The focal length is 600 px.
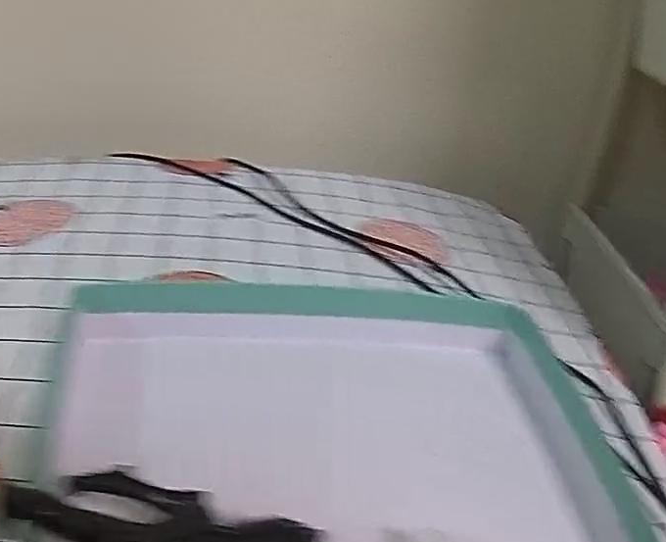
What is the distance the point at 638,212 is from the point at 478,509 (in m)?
0.49

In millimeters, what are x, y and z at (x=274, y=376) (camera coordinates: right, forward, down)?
(-26, 270, 48)

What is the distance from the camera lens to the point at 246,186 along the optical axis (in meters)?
0.46

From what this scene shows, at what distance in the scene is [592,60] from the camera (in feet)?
1.72

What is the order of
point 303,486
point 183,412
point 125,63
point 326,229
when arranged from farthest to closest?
point 125,63 > point 326,229 > point 183,412 > point 303,486

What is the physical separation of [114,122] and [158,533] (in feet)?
1.45

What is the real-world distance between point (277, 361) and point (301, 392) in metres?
0.02

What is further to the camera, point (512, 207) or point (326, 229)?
point (512, 207)

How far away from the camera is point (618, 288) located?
47.3cm

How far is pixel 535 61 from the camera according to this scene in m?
0.52

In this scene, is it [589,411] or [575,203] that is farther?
[575,203]

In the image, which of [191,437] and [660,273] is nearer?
[191,437]

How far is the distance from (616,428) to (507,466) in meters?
0.09

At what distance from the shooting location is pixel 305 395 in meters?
0.26

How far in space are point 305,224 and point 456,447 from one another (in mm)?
207

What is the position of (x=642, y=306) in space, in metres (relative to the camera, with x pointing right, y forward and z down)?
(0.245, 0.434, 0.009)

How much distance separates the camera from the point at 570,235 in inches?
22.79

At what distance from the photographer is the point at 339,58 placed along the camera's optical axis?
1.682ft

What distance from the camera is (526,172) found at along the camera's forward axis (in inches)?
22.79

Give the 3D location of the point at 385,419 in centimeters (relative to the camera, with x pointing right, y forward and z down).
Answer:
(2.4, 26.1, 6.4)

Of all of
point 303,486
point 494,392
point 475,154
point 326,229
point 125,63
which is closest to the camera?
point 303,486

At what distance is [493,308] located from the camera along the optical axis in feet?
1.04

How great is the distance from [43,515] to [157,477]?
0.07 meters
